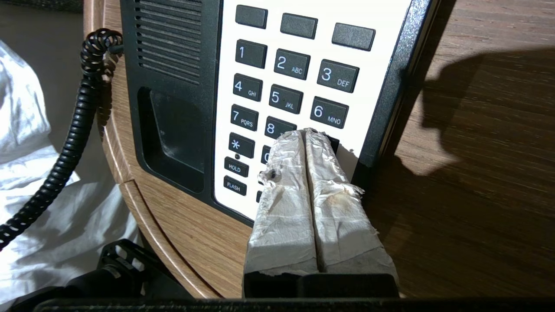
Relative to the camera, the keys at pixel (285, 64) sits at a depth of 0.12 meters.
